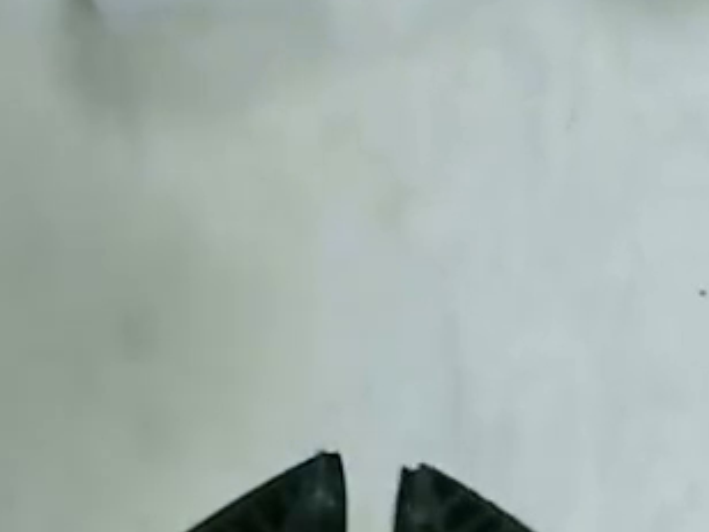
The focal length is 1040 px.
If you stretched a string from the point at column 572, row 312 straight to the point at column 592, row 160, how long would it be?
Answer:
The point at column 572, row 312 and the point at column 592, row 160 sit about 3.1 cm from each other.
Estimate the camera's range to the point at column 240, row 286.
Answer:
The point at column 240, row 286 appears at a camera distance of 22.3 cm.
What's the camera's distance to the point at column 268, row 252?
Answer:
The point at column 268, row 252 lies at roughly 22.2 cm from the camera.
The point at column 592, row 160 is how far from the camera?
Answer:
Relative to the camera, the point at column 592, row 160 sits at a depth of 21.1 cm.
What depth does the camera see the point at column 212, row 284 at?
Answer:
In this image, the depth of the point at column 212, row 284 is roughly 22.4 cm.
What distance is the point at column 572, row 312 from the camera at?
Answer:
The estimated depth of the point at column 572, row 312 from the camera is 21.0 cm.
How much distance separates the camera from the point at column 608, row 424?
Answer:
The estimated depth of the point at column 608, row 424 from the camera is 20.7 cm.
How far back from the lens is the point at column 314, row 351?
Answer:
Judging by eye, the point at column 314, row 351 is 21.9 cm from the camera.
